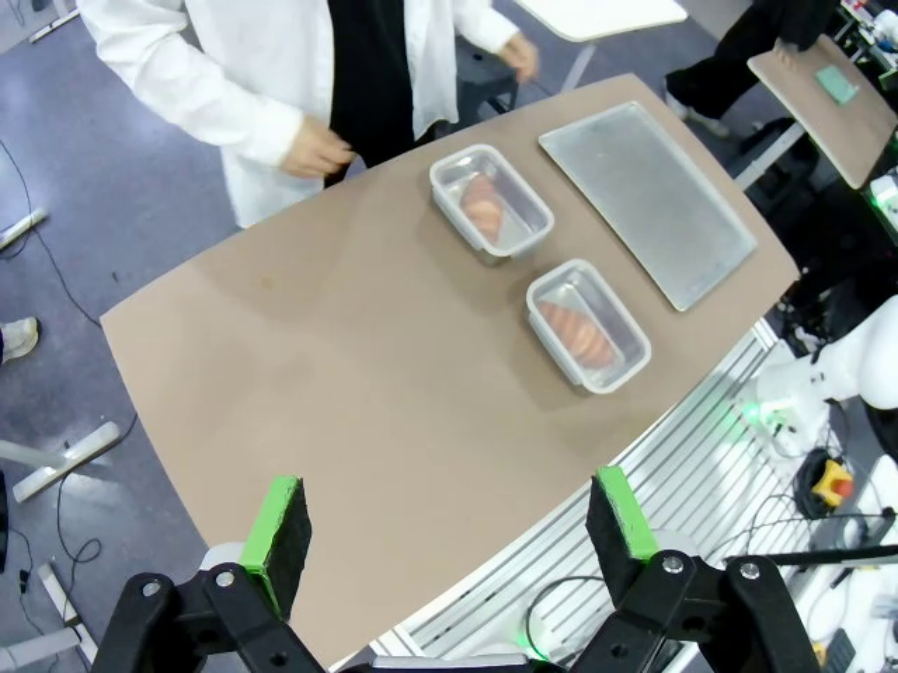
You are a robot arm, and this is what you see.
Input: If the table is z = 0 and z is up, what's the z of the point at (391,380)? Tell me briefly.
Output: Its height is 0 millimeters.
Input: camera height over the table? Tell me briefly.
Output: It's 675 millimeters up.
